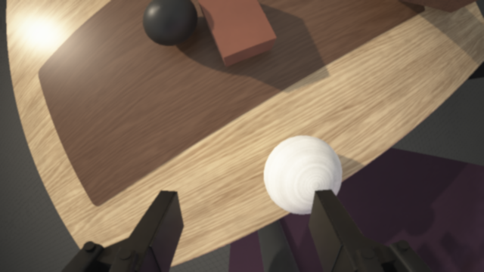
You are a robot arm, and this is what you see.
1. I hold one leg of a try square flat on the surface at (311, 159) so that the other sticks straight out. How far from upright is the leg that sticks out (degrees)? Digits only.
35
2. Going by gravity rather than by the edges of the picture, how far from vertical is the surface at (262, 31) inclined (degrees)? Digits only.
90
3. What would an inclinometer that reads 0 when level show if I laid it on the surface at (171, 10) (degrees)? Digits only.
22
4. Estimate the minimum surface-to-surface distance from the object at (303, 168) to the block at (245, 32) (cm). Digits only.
8.3
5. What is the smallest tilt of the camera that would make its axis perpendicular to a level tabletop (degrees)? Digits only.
4
